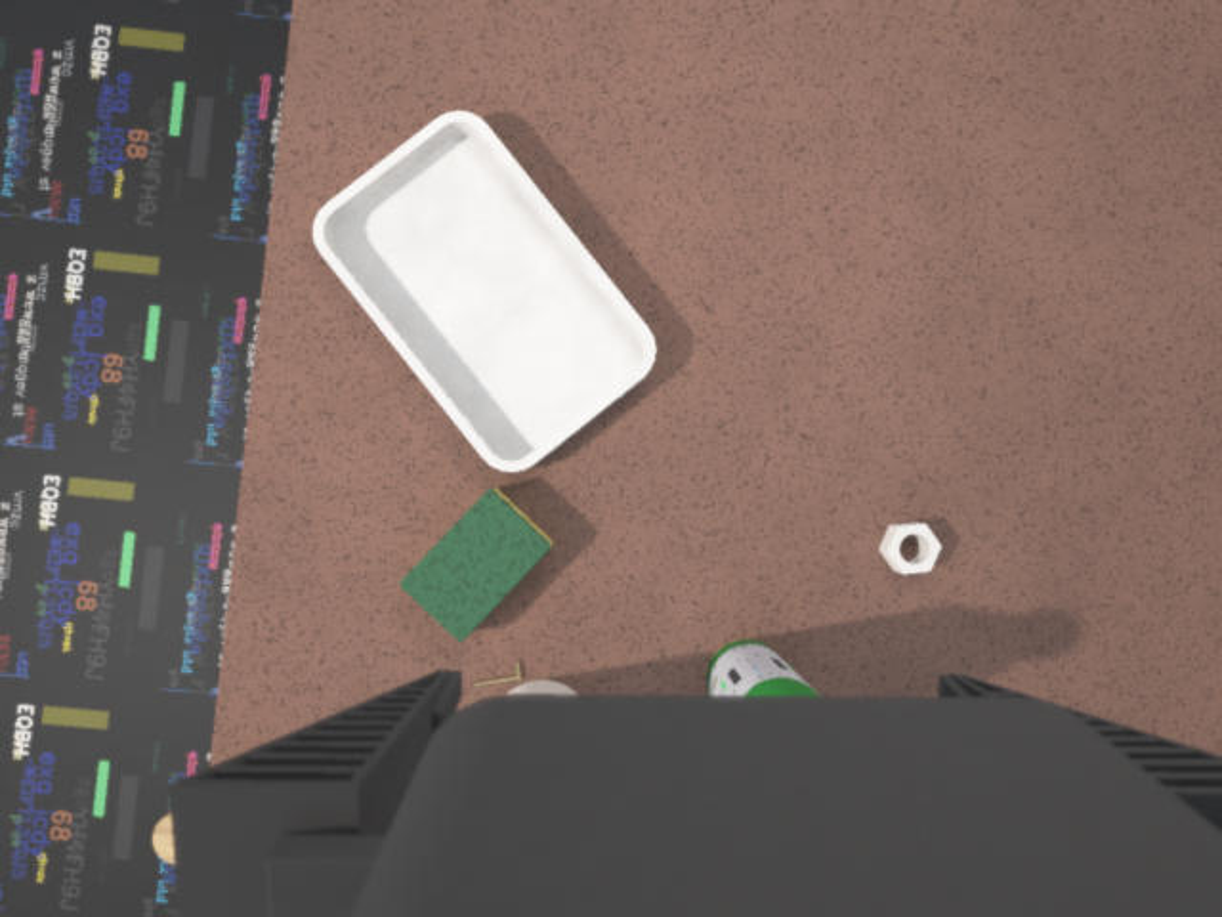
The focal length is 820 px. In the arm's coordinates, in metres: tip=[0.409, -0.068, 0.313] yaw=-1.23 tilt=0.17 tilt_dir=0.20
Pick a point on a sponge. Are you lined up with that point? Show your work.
Sponge: pixel (476, 564)
Spot straight below the gripper: (622, 537)
Offset right in the picture ≈ -0.096 m
Offset up in the picture ≈ -0.016 m
Picture right, in the arm's axes = (cos(yaw), sin(yaw)) = (cos(-1.23), sin(-1.23)) = (0.334, -0.942)
Picture up, in the arm's axes = (-sin(yaw), cos(yaw)) = (0.942, 0.334)
Move = offset right × picture right + offset up × picture up = -0.096 × (0.334, -0.942) + (-0.016) × (0.942, 0.334) = (-0.047, 0.085) m
Goal = tip + move = (0.409, -0.068) + (-0.047, 0.085) = (0.362, 0.017) m
Distance to move = √((-0.047)² + 0.085²) = 0.097 m
Lined up (within 0.02 m)? 0.097 ≥ 0.02, so no
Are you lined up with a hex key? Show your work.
Hex key: pixel (503, 679)
Spot straight below the gripper: (622, 537)
Offset right in the picture ≈ -0.081 m
Offset up in the picture ≈ -0.097 m
Picture right, in the arm's axes = (cos(yaw), sin(yaw)) = (cos(-1.23), sin(-1.23)) = (0.334, -0.942)
Picture up, in the arm's axes = (-sin(yaw), cos(yaw)) = (0.942, 0.334)
Move = offset right × picture right + offset up × picture up = -0.081 × (0.334, -0.942) + (-0.097) × (0.942, 0.334) = (-0.118, 0.044) m
Goal = tip + move = (0.409, -0.068) + (-0.118, 0.044) = (0.291, -0.024) m
Distance to move = √((-0.118)² + 0.044²) = 0.126 m
Lined up (within 0.02 m)? 0.126 ≥ 0.02, so no
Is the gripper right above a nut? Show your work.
Nut: pixel (923, 554)
Spot straight below the gripper: (622, 537)
Offset right in the picture ≈ 0.205 m
Offset up in the picture ≈ -0.010 m
Picture right, in the arm's axes = (cos(yaw), sin(yaw)) = (cos(-1.23), sin(-1.23)) = (0.334, -0.942)
Picture up, in the arm's axes = (-sin(yaw), cos(yaw)) = (0.942, 0.334)
Move = offset right × picture right + offset up × picture up = 0.205 × (0.334, -0.942) + (-0.010) × (0.942, 0.334) = (0.059, -0.196) m
Goal = tip + move = (0.409, -0.068) + (0.059, -0.196) = (0.468, -0.264) m
Distance to move = √(0.059² + (-0.196)²) = 0.205 m
Lined up (within 0.02 m)? 0.205 ≥ 0.02, so no
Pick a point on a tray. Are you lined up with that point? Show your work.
Tray: pixel (484, 291)
Spot straight below the gripper: (622, 537)
Offset right in the picture ≈ -0.096 m
Offset up in the picture ≈ 0.168 m
Picture right, in the arm's axes = (cos(yaw), sin(yaw)) = (cos(-1.23), sin(-1.23)) = (0.334, -0.942)
Picture up, in the arm's axes = (-sin(yaw), cos(yaw)) = (0.942, 0.334)
Move = offset right × picture right + offset up × picture up = -0.096 × (0.334, -0.942) + 0.168 × (0.942, 0.334) = (0.126, 0.147) m
Goal = tip + move = (0.409, -0.068) + (0.126, 0.147) = (0.535, 0.079) m
Distance to move = √(0.126² + 0.147²) = 0.194 m
Lined up (within 0.02 m)? 0.194 ≥ 0.02, so no
